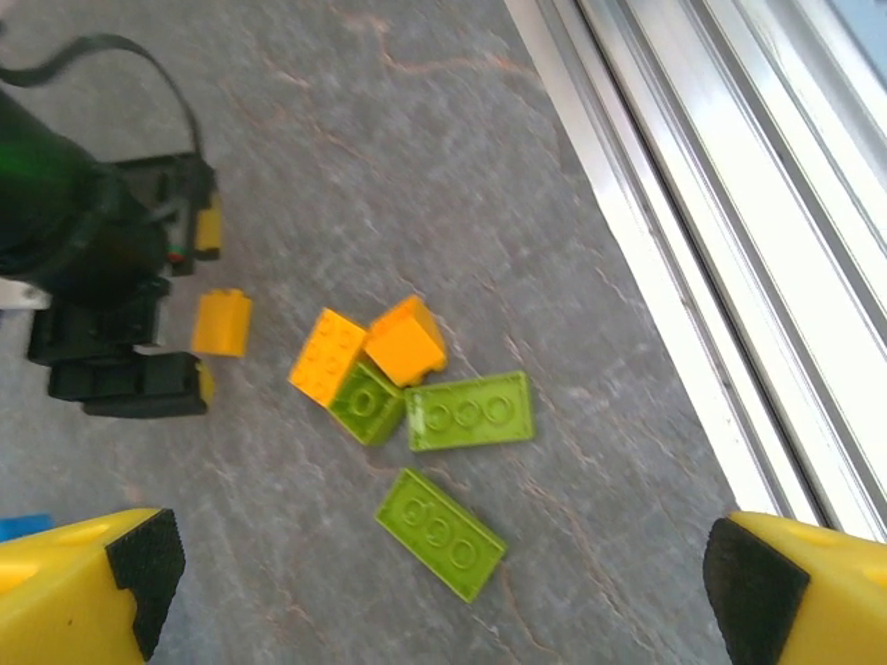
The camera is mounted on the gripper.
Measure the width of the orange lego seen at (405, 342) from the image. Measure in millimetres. 37 millimetres
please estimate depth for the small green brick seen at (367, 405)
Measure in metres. 0.29 metres
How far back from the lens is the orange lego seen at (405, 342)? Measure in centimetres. 28 centimetres
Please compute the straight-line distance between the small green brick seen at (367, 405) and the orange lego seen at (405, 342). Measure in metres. 0.04 metres
